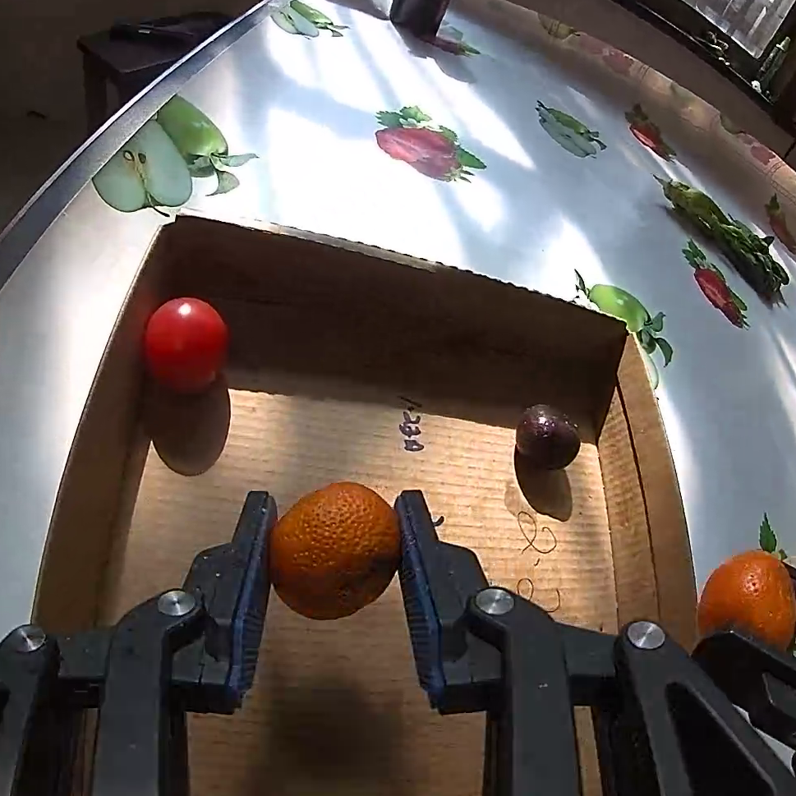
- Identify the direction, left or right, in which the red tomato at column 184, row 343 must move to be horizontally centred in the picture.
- Right.
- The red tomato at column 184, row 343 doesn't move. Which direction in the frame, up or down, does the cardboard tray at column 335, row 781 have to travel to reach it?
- Up.
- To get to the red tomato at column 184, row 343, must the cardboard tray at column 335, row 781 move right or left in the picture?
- Left.
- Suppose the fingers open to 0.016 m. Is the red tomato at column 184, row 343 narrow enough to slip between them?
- No.
